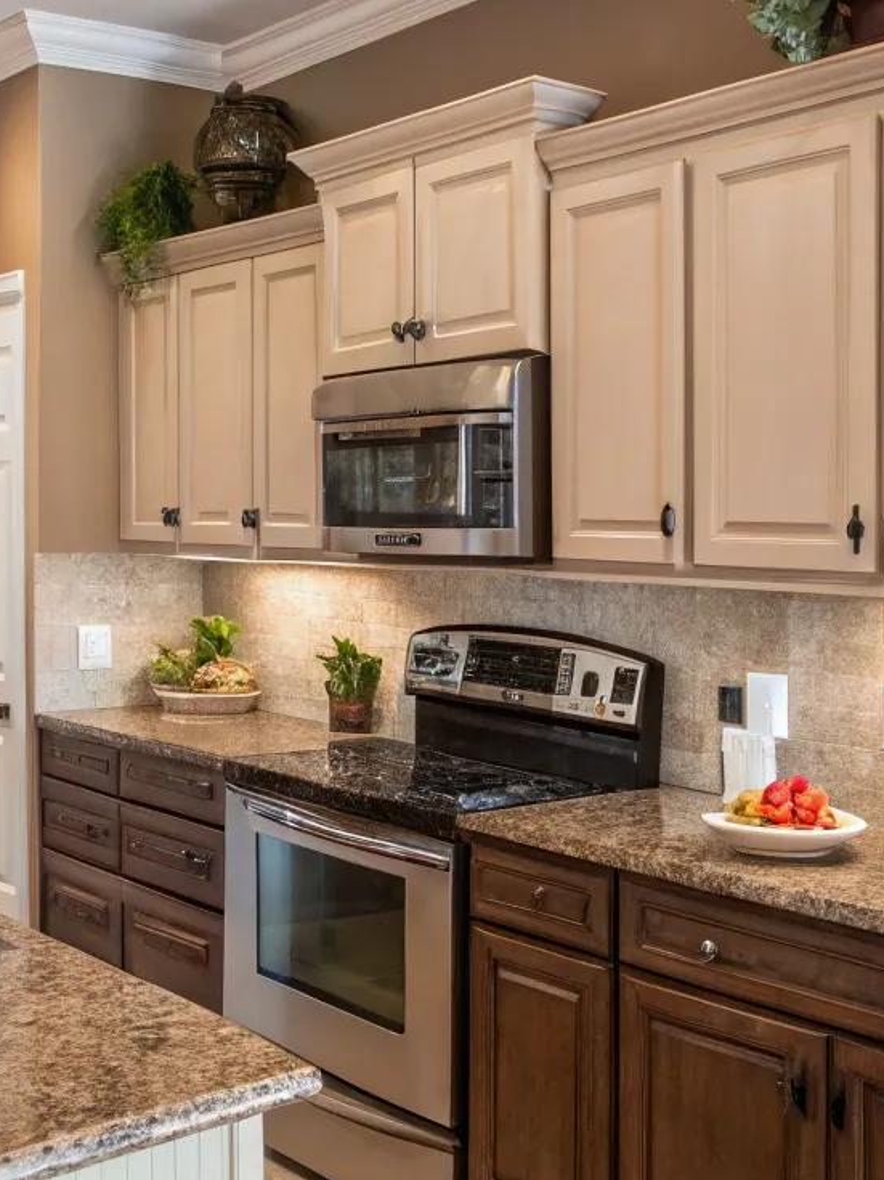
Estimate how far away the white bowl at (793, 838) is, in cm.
276.8
